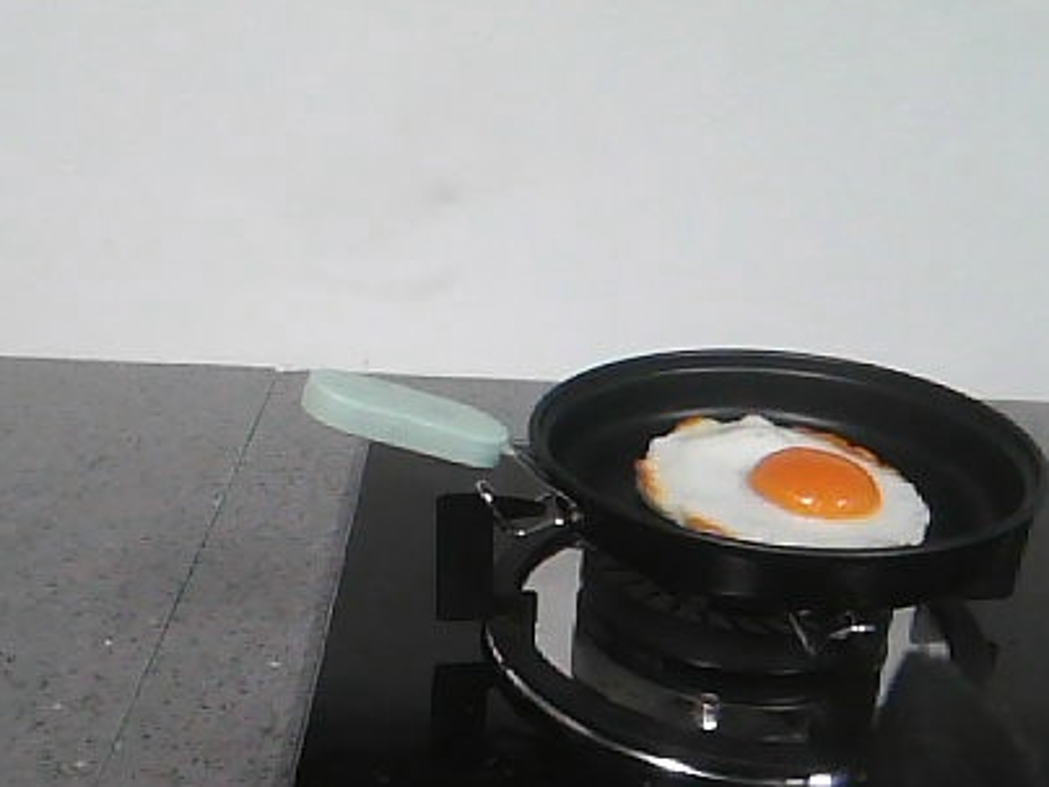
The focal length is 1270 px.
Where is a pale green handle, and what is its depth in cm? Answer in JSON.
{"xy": [362, 406], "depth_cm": 37.0}
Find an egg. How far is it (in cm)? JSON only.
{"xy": [749, 479], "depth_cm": 42.8}
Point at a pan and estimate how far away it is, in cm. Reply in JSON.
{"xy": [974, 466], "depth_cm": 44.2}
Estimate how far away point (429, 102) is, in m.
0.66
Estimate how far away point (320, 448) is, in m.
0.63
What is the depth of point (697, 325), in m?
0.71
